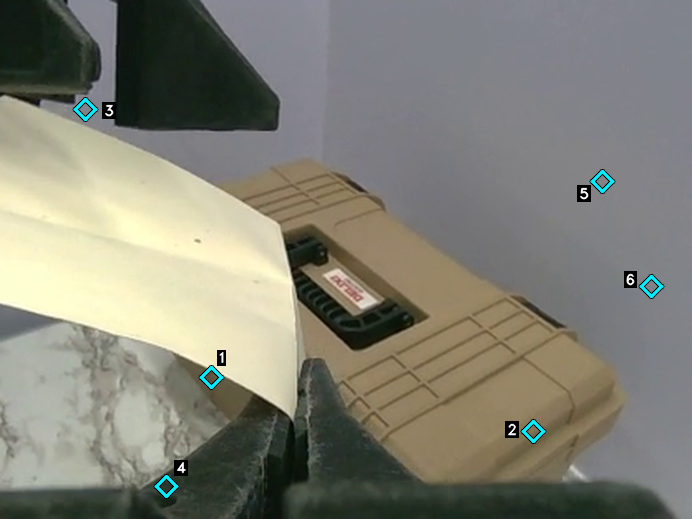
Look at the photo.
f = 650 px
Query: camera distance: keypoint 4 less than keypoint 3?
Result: Yes.
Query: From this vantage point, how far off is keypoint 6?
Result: Around 0.571 m.
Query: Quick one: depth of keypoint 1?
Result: Around 0.696 m.
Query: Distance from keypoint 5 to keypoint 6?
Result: Around 0.101 m.
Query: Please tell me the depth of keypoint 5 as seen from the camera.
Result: Around 0.586 m.
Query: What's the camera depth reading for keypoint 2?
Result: Around 0.460 m.
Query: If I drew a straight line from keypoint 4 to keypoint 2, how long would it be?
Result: Around 0.424 m.
